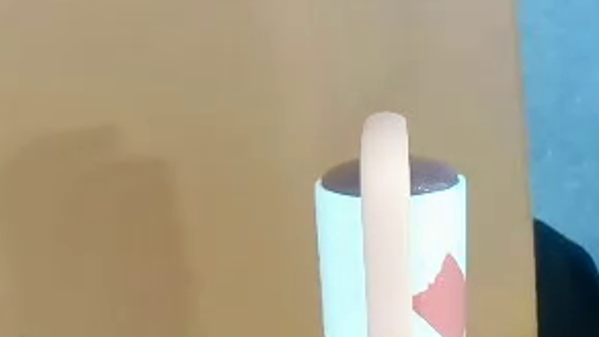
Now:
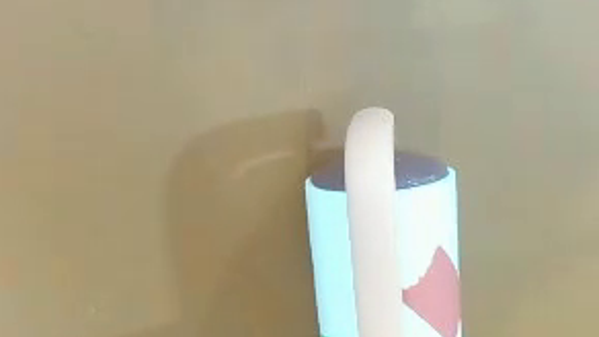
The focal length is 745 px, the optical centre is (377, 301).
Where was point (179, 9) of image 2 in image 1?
[84, 52]
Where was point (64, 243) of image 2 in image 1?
[0, 232]
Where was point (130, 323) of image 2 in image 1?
[51, 294]
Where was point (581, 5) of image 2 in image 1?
[430, 29]
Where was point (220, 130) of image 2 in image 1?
[117, 145]
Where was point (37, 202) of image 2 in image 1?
out of view
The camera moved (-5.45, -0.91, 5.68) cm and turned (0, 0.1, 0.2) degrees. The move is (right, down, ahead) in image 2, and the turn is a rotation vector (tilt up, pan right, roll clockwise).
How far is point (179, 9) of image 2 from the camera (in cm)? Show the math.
In image 1: (84, 52)
Lens distortion: too large to triangulate
Estimated depth: about 20.0 cm
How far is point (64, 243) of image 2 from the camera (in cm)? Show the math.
In image 1: (0, 232)
Lens distortion: too large to triangulate
Estimated depth: about 20.5 cm
